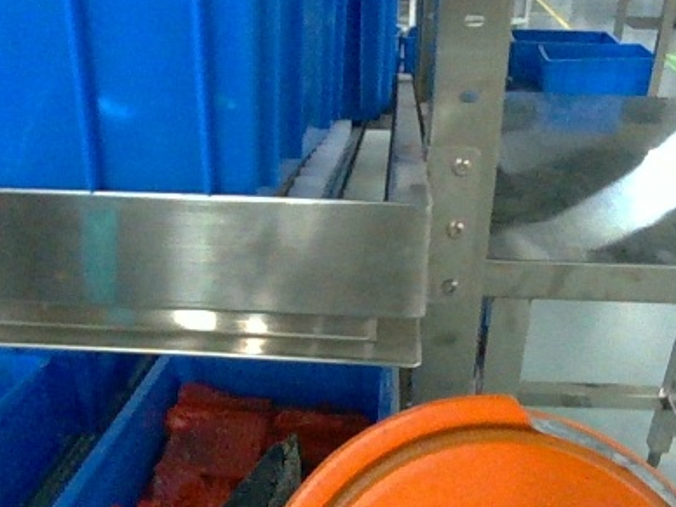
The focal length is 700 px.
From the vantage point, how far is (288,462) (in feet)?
0.252

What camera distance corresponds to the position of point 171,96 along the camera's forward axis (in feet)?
1.235

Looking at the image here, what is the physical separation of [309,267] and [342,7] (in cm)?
43.2

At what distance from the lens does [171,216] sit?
38.3 cm

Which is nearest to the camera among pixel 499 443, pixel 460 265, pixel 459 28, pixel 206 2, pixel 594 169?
pixel 499 443

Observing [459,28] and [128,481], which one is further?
[128,481]

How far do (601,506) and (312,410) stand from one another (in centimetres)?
96.0

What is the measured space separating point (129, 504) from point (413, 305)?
632mm

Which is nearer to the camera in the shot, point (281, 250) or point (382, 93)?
point (281, 250)

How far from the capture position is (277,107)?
40.1 cm

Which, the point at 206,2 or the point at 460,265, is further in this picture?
the point at 460,265

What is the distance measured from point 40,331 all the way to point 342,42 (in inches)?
19.00

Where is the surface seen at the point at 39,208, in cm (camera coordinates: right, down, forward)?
(-16.0, -2.4, 38.6)

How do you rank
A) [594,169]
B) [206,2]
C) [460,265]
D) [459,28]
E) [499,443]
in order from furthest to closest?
[594,169] → [460,265] → [459,28] → [206,2] → [499,443]

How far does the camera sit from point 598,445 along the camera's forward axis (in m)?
0.070

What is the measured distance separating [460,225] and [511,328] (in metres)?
0.182

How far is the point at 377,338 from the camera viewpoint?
42.2 cm

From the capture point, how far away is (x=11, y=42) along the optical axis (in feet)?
1.225

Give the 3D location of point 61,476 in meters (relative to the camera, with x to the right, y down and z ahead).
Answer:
(-0.413, 0.336, 1.045)

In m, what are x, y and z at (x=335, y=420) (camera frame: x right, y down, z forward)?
(-0.003, 0.237, 0.977)

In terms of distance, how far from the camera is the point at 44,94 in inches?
15.03

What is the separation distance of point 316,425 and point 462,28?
64.7cm

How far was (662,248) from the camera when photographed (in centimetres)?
64.9
